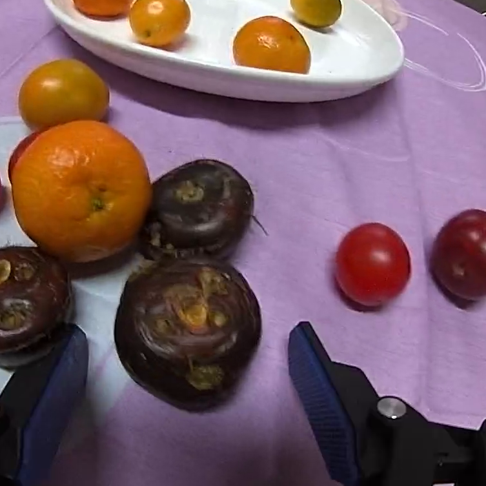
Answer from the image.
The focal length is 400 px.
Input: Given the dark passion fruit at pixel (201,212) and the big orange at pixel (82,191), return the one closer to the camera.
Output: The big orange.
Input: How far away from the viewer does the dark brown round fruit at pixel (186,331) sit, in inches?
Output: Approx. 4.1 inches.
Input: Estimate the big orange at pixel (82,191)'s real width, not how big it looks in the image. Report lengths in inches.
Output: Approx. 1.7 inches.
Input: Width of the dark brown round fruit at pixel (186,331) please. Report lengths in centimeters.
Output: Approx. 4.1 centimeters.
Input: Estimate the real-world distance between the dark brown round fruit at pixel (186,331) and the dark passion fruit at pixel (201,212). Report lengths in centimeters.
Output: Approx. 4.3 centimeters.
